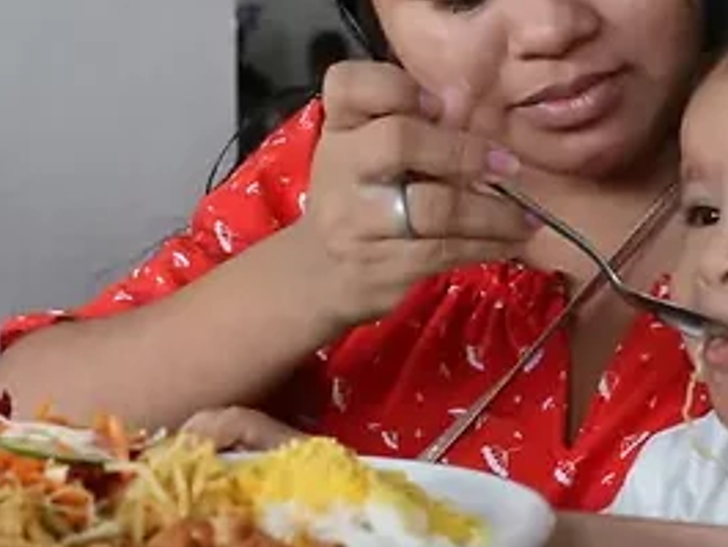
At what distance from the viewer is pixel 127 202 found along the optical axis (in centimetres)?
232

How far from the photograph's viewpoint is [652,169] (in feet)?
3.81

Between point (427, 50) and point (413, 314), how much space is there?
0.64 feet

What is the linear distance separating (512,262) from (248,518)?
0.57 m

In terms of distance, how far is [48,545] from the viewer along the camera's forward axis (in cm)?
58

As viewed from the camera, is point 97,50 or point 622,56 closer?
point 622,56

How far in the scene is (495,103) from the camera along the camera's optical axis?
1092 millimetres

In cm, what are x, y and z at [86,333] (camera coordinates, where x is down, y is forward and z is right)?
(4, 112, -18)

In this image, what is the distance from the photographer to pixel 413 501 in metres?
0.61

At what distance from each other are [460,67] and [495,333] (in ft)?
0.61

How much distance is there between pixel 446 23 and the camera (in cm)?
108

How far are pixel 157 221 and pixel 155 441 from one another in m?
1.69

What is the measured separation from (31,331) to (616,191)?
0.40m

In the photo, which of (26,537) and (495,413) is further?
(495,413)

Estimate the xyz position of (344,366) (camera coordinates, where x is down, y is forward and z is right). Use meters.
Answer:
(0.06, 1.20, -0.01)

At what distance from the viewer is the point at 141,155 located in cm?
235

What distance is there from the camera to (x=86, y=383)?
110 centimetres

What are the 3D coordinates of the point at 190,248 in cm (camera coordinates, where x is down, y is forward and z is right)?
(-2, 125, -12)

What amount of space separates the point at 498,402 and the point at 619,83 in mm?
219

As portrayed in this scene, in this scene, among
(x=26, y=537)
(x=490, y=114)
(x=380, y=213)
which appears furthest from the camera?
(x=490, y=114)

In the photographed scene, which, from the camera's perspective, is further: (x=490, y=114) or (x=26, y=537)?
(x=490, y=114)

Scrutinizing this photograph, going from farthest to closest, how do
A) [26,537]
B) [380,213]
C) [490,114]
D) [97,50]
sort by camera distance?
[97,50], [490,114], [380,213], [26,537]

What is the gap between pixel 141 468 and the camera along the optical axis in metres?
0.65
